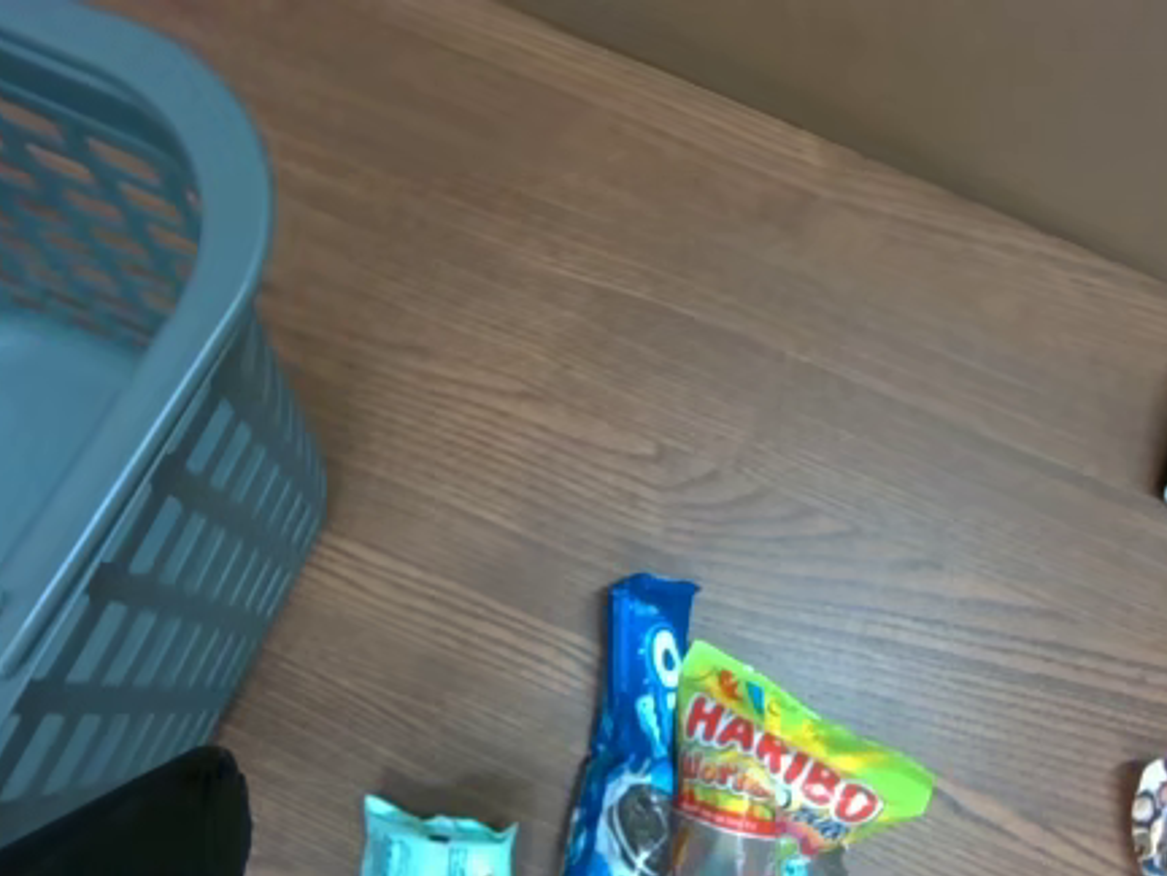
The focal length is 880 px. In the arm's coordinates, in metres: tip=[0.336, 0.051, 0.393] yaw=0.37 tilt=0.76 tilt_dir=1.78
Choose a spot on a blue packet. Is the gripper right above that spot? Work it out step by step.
Blue packet: at (619, 825)
Spot straight below the gripper: (580, 763)
Offset right in the picture ≈ 0.021 m
Offset up in the picture ≈ -0.029 m
Picture right, in the arm's axes = (cos(yaw), sin(yaw)) = (cos(0.37), sin(0.37)) = (0.932, 0.362)
Picture up, in the arm's axes = (-sin(yaw), cos(yaw)) = (-0.362, 0.932)
Move = offset right × picture right + offset up × picture up = 0.021 × (0.932, 0.362) + (-0.029) × (-0.362, 0.932) = (0.030, -0.019) m
New position = tip + move = (0.336, 0.051) + (0.030, -0.019) = (0.366, 0.032) m
Distance to move = √(0.030² + (-0.019)²) = 0.036 m
Lined up (within 0.02 m)? 0.036 ≥ 0.02, so no
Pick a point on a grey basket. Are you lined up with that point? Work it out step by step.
Grey basket: at (79, 488)
Spot straight below the gripper: (580, 763)
Offset right in the picture ≈ -0.136 m
Offset up in the picture ≈ 0.067 m
Picture right, in the arm's axes = (cos(yaw), sin(yaw)) = (cos(0.37), sin(0.37)) = (0.932, 0.362)
Picture up, in the arm's axes = (-sin(yaw), cos(yaw)) = (-0.362, 0.932)
Move = offset right × picture right + offset up × picture up = -0.136 × (0.932, 0.362) + 0.067 × (-0.362, 0.932) = (-0.151, 0.013) m
New position = tip + move = (0.336, 0.051) + (-0.151, 0.013) = (0.185, 0.064) m
Distance to move = √((-0.151)² + 0.013²) = 0.152 m
Lined up (within 0.02 m)? 0.152 ≥ 0.02, so no
